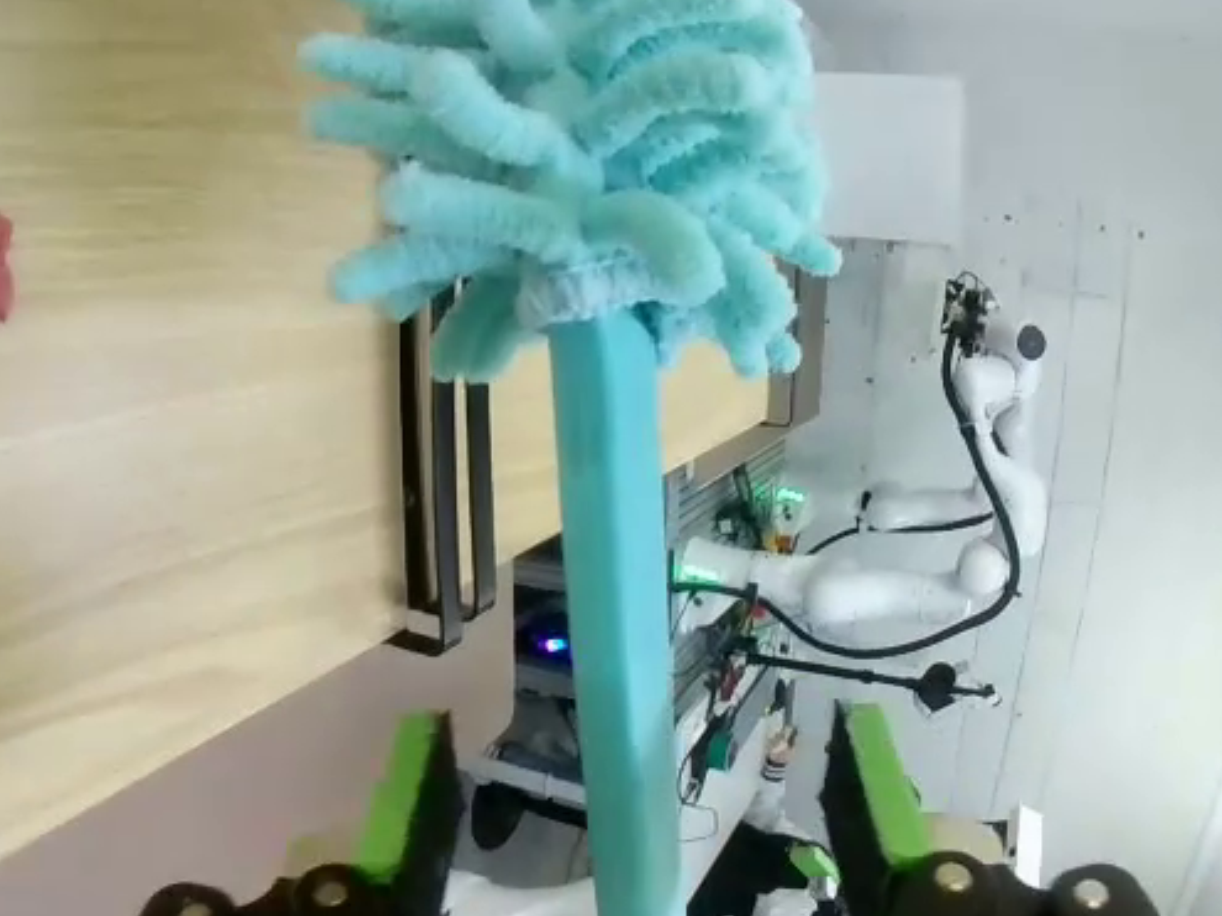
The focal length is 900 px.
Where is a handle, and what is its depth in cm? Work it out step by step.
Location: (620, 724)
Endpoints: (575, 696), (673, 690)
Size in pixels = √((673 - 575)² + (696 - 690)²) = 98 px
True size ≈ 1.4 cm
Distance = focal length · true size / size in pixels = 900 · 1.4 / 98 = 12.9 cm
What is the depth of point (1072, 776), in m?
3.356
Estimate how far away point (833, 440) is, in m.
3.337
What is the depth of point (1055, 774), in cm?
339.4
